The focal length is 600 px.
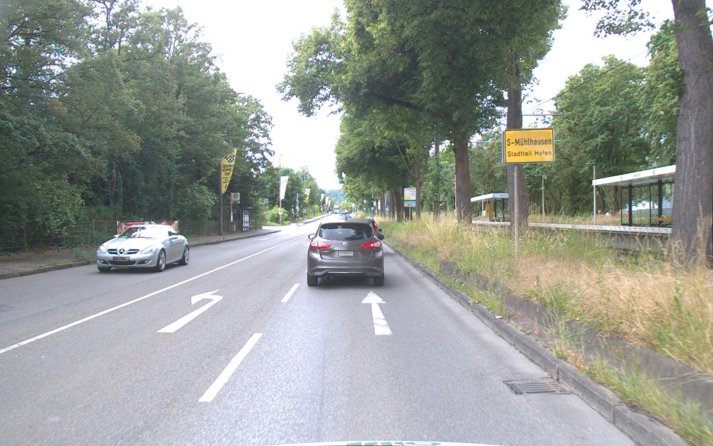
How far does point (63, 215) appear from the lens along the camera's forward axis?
22802mm

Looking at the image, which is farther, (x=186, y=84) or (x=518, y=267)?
(x=186, y=84)

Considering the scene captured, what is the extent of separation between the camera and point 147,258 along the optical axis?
17028 mm

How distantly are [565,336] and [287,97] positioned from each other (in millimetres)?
18509

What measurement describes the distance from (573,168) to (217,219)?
3074cm

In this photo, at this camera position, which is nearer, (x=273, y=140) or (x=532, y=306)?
(x=532, y=306)

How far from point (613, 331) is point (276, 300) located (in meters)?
6.97

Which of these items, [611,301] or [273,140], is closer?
[611,301]

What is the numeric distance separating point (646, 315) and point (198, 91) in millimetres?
36467

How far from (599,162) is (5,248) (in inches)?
1477

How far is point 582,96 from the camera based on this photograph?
144ft

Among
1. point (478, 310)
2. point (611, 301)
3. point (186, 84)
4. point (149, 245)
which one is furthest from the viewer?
point (186, 84)

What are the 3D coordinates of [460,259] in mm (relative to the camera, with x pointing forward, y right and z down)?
(14142, 2309, 902)

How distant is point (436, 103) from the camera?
21.5 metres

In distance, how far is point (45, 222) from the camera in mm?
21744

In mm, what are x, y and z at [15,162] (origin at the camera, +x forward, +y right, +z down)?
(22186, -12837, -1985)

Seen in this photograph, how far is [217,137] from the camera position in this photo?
45.5 meters

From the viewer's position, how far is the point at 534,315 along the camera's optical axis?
26.7 feet

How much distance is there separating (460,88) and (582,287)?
13689mm

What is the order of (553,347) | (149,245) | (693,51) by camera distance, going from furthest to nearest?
(149,245) → (693,51) → (553,347)

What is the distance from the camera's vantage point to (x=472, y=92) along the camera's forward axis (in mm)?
19365

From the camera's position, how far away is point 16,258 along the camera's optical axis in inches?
794

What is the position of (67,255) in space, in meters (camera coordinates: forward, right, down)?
(21.87, -10.76, 1.26)
